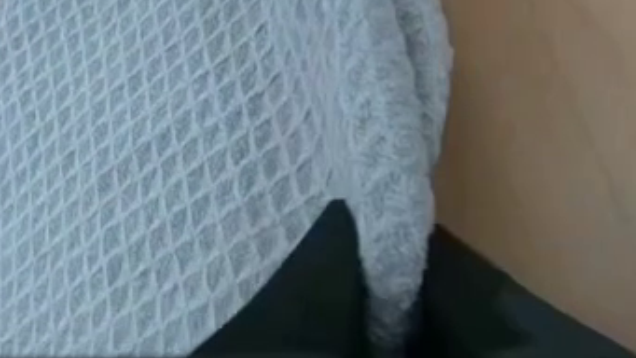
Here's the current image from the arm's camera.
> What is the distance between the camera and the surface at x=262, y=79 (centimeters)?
13.7 cm.
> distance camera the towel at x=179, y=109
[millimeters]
Somewhere near 150 mm.
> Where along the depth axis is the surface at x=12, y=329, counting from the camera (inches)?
I'd say 6.3 in.
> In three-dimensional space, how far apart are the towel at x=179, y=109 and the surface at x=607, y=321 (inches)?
The distance is about 4.1 in.
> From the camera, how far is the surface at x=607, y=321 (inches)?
Estimated at 3.7 in.
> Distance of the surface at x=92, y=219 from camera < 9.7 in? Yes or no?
Yes.
